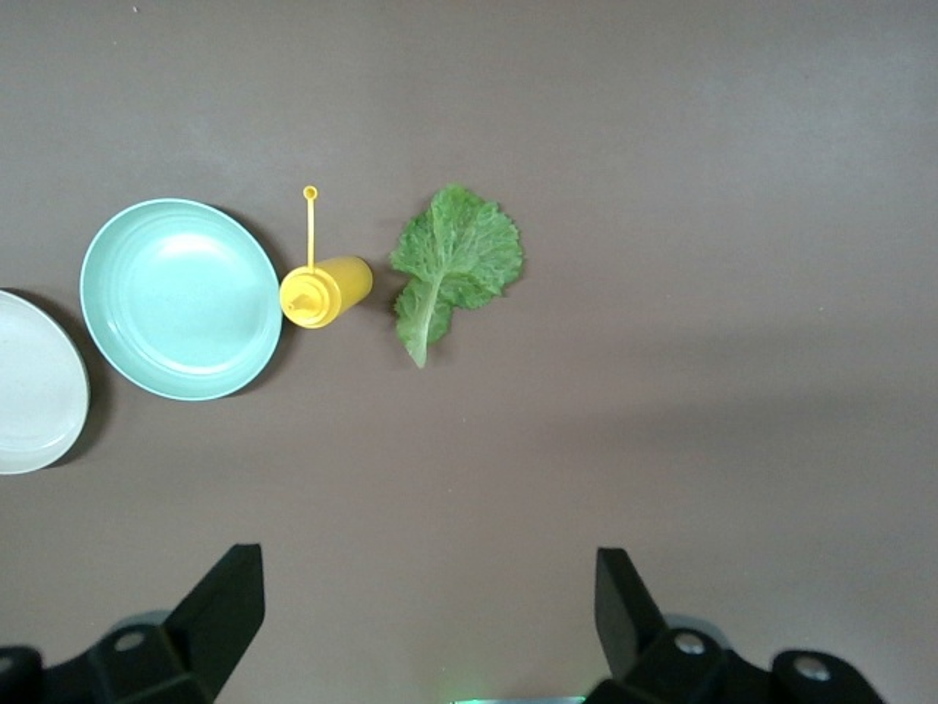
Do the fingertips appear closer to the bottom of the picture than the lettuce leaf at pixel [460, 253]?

yes

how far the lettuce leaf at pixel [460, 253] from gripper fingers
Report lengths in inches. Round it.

~16 in

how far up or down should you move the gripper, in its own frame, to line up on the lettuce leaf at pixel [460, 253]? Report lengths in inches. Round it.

up 4 in

